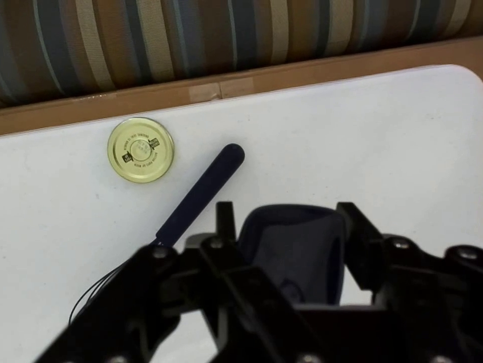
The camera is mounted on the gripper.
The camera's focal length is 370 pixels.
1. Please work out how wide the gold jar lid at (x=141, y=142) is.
About 6.6 centimetres, judging by the image.
